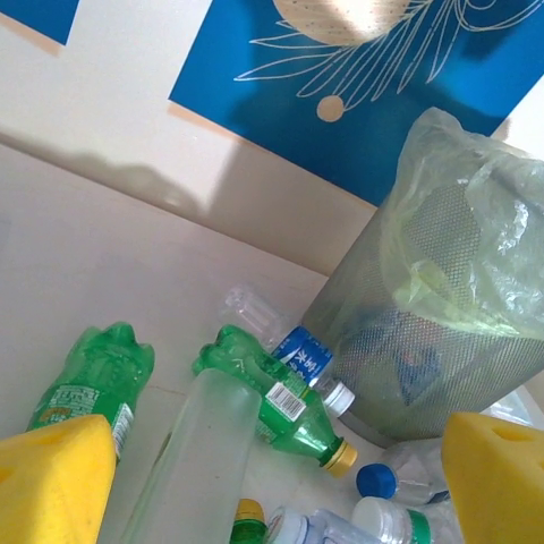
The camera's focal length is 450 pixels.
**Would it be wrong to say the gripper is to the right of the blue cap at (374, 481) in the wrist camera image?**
Yes

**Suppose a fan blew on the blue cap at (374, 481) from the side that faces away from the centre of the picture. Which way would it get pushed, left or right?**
Left

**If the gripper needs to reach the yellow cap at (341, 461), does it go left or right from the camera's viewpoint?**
Right

